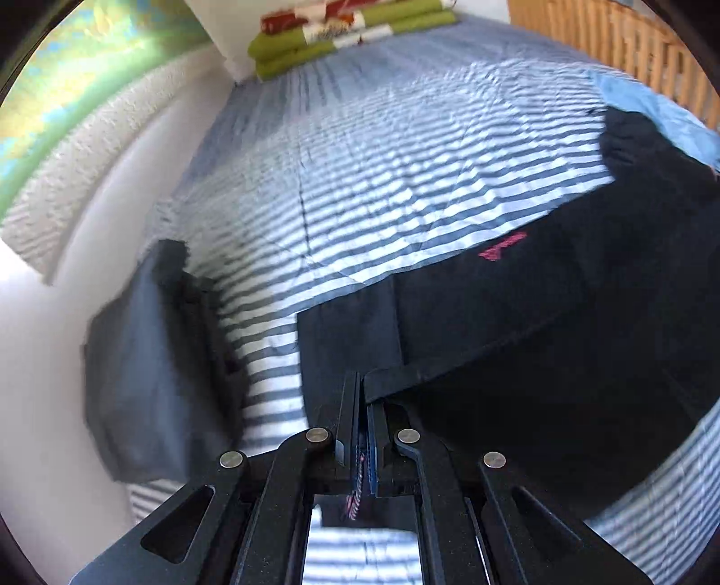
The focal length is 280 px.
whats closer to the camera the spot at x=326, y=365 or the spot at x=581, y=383 The spot at x=581, y=383
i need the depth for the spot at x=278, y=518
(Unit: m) 0.047 metres
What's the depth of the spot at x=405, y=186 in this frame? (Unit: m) 0.335 metres
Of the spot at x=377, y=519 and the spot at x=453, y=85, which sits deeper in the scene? The spot at x=453, y=85
